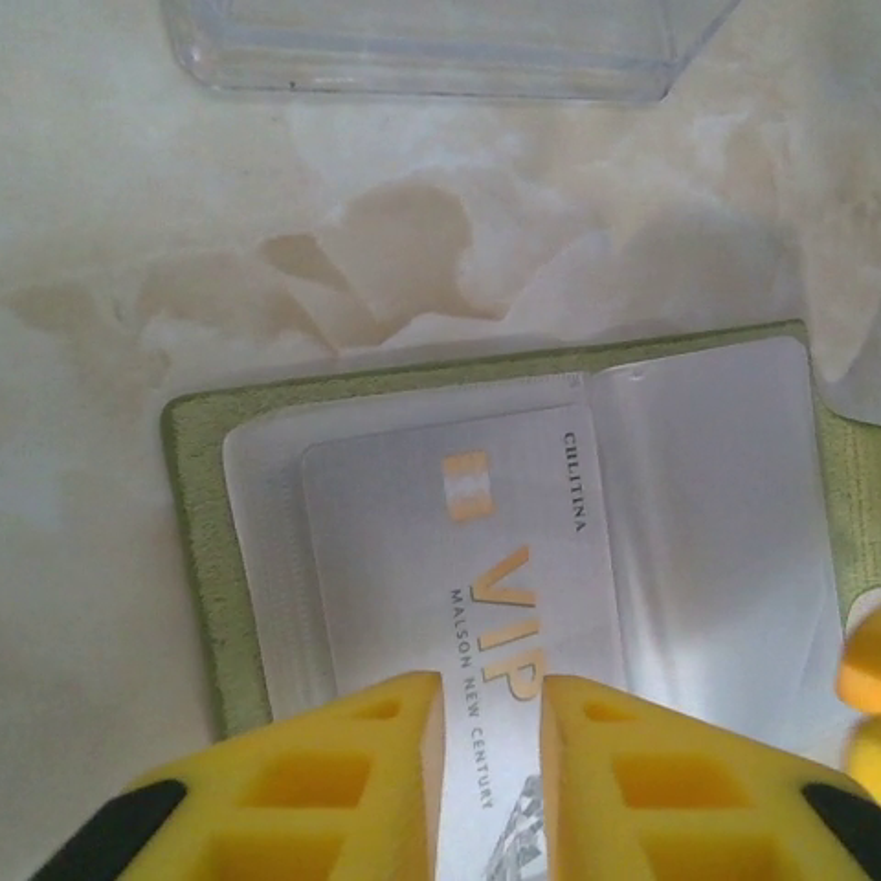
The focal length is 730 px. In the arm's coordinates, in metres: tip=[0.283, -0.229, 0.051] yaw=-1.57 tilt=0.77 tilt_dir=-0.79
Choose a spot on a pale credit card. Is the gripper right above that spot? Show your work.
Pale credit card: pixel (459, 540)
Going straight down, the gripper lands at: (385, 662)
Offset right in the picture ≈ 0.013 m
Offset up in the picture ≈ 0.020 m
Picture right, in the arm's axes = (cos(yaw), sin(yaw)) = (cos(-1.57), sin(-1.57)) = (0.001, -1.000)
Picture up, in the arm's axes = (-sin(yaw), cos(yaw)) = (1.000, 0.001)
Move = offset right × picture right + offset up × picture up = 0.013 × (0.001, -1.000) + 0.020 × (1.000, 0.001) = (0.020, -0.013) m
Goal = tip + move = (0.283, -0.229) + (0.020, -0.013) = (0.303, -0.242) m
Distance to move = √(0.020² + (-0.013)²) = 0.024 m
Lined up (within 0.02 m)? 0.024 ≥ 0.02, so no
